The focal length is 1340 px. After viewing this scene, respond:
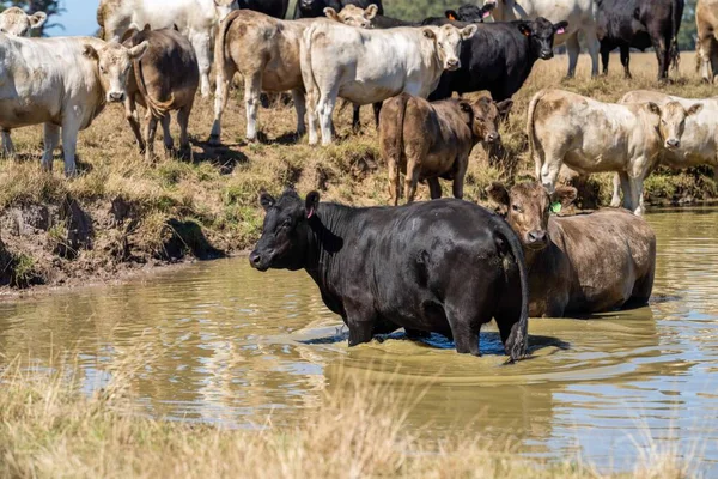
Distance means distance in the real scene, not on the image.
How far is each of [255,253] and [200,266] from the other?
16.7ft

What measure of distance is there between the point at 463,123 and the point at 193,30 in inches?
257

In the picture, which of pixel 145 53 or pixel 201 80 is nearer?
pixel 145 53

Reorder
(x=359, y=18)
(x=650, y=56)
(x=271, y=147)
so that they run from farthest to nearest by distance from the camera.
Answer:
1. (x=650, y=56)
2. (x=359, y=18)
3. (x=271, y=147)

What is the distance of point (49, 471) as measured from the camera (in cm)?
580

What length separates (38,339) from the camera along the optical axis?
10594 millimetres

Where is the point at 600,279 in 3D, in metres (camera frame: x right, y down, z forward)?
(2.10, 0.35, 11.65)

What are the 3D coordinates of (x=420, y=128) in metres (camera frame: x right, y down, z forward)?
(0.76, -1.36, 16.41)

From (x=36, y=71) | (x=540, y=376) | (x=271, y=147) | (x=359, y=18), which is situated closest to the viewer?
(x=540, y=376)

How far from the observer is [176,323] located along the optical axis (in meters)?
11.4

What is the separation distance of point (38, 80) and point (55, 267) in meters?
2.44

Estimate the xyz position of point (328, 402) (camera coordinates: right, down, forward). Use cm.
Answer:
(-18, 98, 805)

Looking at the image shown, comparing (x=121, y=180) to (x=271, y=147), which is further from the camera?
(x=271, y=147)

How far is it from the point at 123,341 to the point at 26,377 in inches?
95.6

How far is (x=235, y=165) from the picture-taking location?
60.2 feet

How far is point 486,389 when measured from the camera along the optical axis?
8500mm

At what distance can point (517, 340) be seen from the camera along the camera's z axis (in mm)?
9211

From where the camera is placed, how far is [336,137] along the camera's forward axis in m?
20.8

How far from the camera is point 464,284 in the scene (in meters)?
9.09

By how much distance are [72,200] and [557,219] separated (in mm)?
5664

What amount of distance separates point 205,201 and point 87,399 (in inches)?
365

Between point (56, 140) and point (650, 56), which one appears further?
point (650, 56)

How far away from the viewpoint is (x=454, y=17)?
86.6 ft
